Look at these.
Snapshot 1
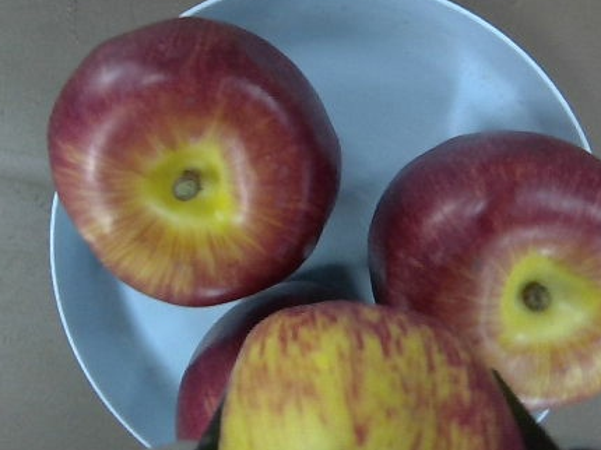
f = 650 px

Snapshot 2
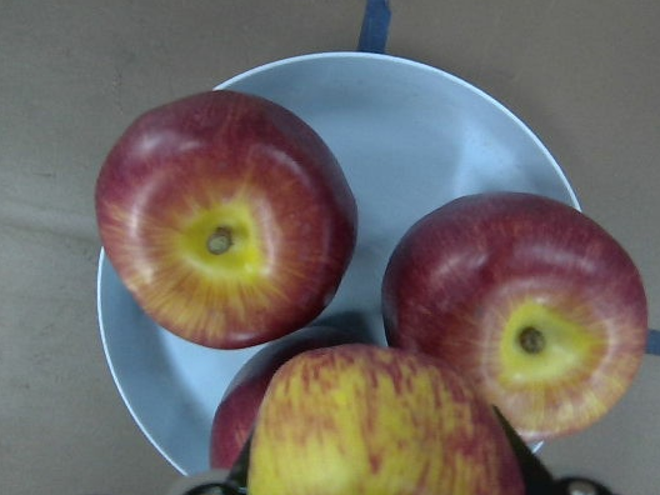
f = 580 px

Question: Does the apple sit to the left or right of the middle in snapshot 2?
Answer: Left

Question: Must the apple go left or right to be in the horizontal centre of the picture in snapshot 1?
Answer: Right

